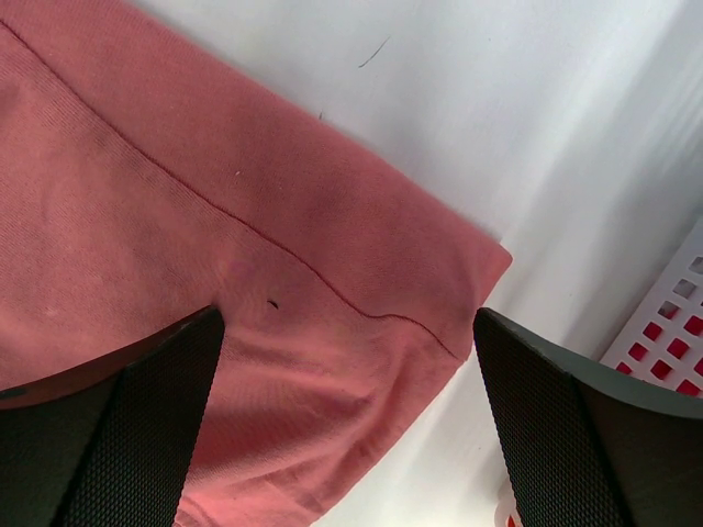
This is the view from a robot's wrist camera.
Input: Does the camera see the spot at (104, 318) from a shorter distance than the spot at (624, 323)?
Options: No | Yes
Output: Yes
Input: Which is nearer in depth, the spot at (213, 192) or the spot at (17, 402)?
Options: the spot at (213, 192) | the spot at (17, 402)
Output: the spot at (17, 402)
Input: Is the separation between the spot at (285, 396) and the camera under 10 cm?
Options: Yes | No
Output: No
